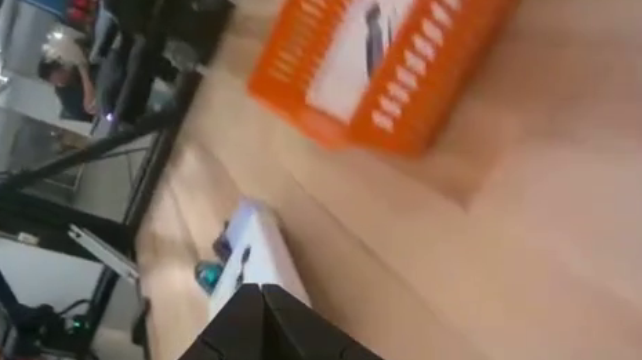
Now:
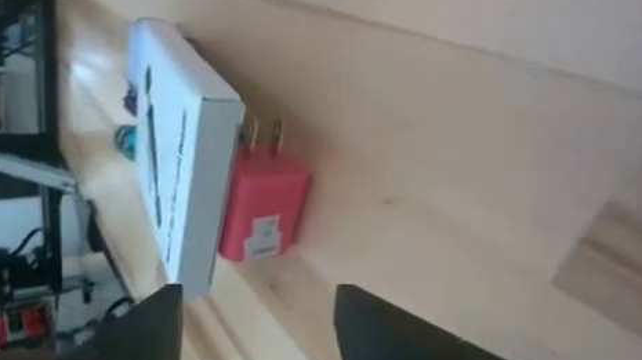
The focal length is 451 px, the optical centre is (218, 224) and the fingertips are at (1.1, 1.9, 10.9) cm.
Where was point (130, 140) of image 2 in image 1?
[208, 273]
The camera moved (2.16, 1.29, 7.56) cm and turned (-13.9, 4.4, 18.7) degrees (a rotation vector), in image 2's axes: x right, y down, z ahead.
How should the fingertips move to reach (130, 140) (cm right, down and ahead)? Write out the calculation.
In image 1: (208, 273)
Lens distortion: small
Corrected for the turn = (208, 273) rotated by (13.9, -4.4, -18.7) degrees = (172, 171)
Parallax in x = 172 - 130 = 42 px
Pixels from centre = 172 - 218 = -46 px
Depth = (focal length · move right - pixels from centre · move ahead) / parallax = (451 · 2.16 - (-46) · 7.56) / 42 = (974.16 - (-347.76)) / 42 = 1321.92 / 42 = 31.5 cm
Right of the camera = (x - centre x) · depth / focal length = (130 - 218) · 31.5 / 451 = -6.1 cm
Down from the camera = (y - centre y) · depth / focal length = (140 - 224) · 31.5 / 451 = -5.9 cm
From the fingertips = (right, down, depth) - fingertips = (-6.1, -5.9, 31.5) - (1.1, 1.9, 10.9) = (-7.2, -7.8, 20.6) cm
Between the fingers? no
